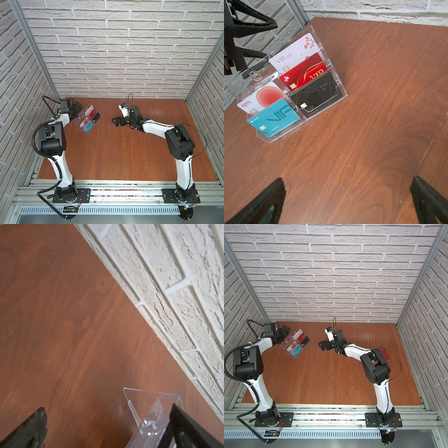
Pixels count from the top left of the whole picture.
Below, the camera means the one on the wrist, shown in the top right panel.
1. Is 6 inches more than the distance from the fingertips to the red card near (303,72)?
nope
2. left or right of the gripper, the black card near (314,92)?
left
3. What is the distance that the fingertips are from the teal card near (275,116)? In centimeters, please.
~21.4 centimeters
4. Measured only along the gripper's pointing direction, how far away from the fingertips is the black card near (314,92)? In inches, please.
~6.9 inches
